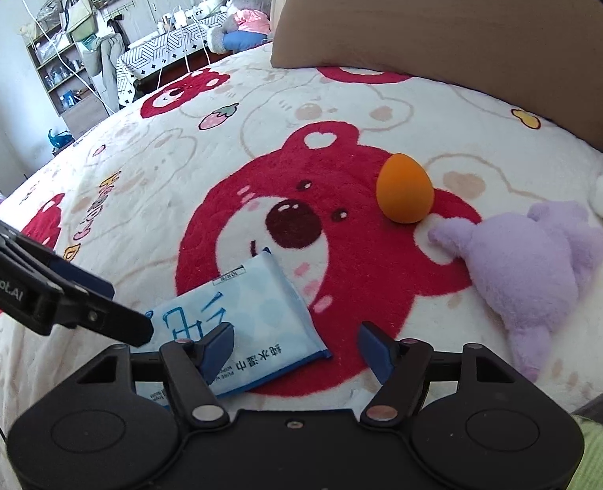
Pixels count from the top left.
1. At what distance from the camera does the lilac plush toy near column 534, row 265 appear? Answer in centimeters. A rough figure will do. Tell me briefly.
The lilac plush toy near column 534, row 265 sits 11 cm from the camera.
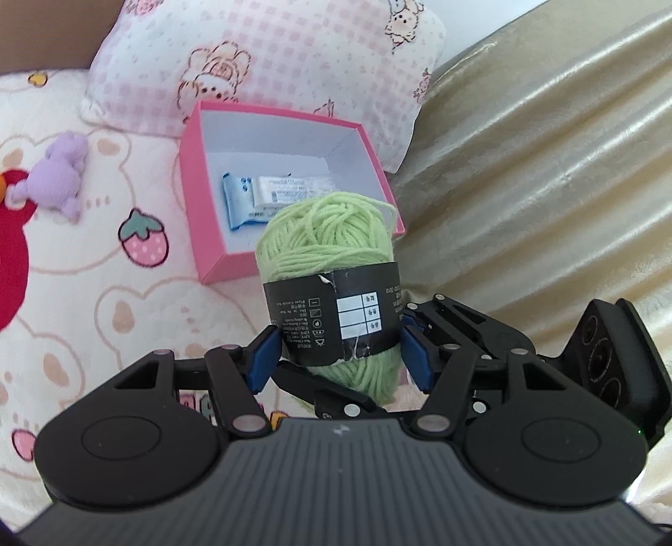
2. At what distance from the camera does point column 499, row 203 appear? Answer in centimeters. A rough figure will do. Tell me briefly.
Point column 499, row 203 sits 67 cm from the camera.
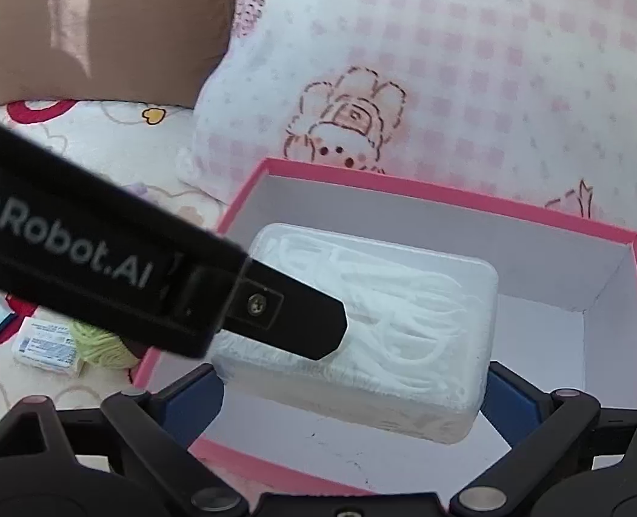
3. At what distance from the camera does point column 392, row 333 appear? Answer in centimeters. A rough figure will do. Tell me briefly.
Point column 392, row 333 sits 12 cm from the camera.
